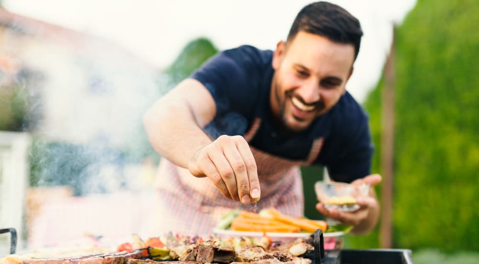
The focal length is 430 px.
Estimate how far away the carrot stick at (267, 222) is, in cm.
201.2
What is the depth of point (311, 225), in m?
2.086
